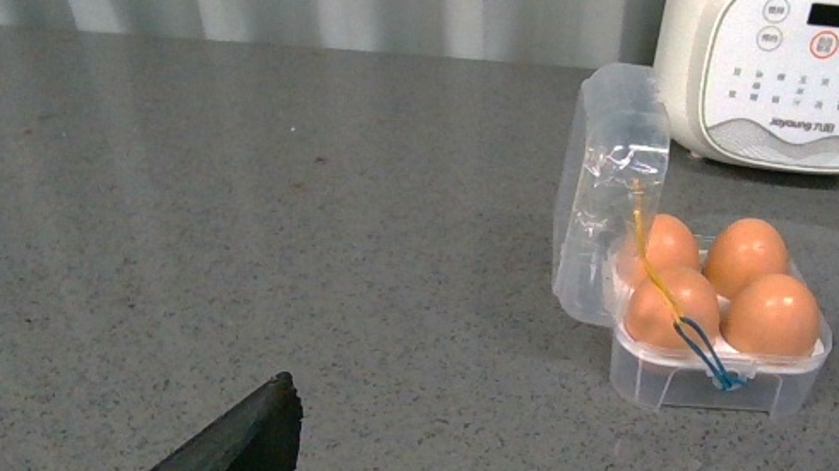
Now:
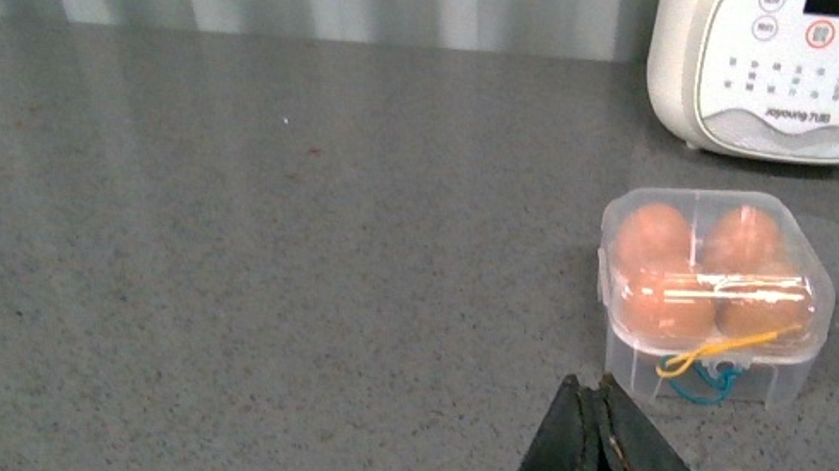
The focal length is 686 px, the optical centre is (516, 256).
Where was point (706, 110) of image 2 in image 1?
[710, 120]
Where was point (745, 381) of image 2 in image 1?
[750, 390]
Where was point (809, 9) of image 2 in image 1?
[813, 20]
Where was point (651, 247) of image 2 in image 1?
[655, 257]
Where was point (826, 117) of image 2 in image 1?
[830, 127]
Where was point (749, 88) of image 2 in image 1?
[753, 97]
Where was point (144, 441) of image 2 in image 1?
[152, 448]
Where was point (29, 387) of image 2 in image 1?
[39, 394]
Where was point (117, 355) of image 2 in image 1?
[125, 362]
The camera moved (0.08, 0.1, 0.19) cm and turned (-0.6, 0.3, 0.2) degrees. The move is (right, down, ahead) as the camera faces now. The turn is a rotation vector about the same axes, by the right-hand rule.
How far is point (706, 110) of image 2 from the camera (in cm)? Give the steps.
In image 1: (710, 120)
Lens distortion: small
Without the rotation = (710, 120) rotated by (0.6, -0.3, -0.2) degrees = (706, 112)
Shift in y = 112 - 110 = 2 px, too small to triangulate
Depth by eye ≈ 50.3 cm
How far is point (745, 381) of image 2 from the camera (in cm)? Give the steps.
In image 1: (750, 390)
Lens distortion: small
Without the rotation = (750, 390) rotated by (0.6, -0.3, -0.2) degrees = (746, 382)
Shift in x = 746 - 745 = 1 px, too small to triangulate
Depth by eye ≈ 31.1 cm
